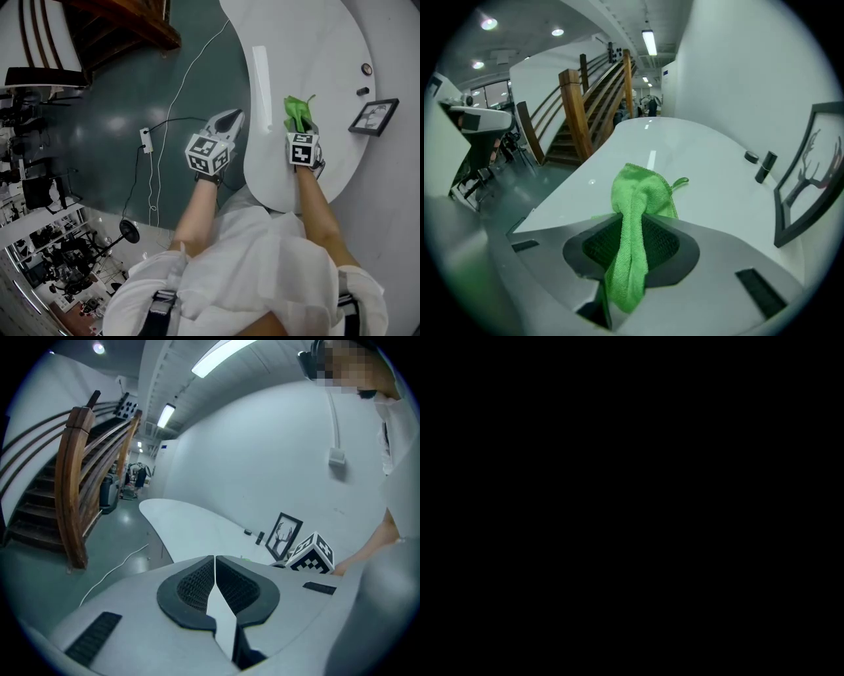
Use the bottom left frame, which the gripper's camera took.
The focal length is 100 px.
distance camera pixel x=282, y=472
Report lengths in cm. roughly 51.2 cm
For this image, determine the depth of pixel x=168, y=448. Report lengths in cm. roughly 244.5 cm
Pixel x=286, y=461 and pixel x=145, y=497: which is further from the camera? pixel x=145, y=497
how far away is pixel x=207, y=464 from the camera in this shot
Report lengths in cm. roughly 114.2 cm
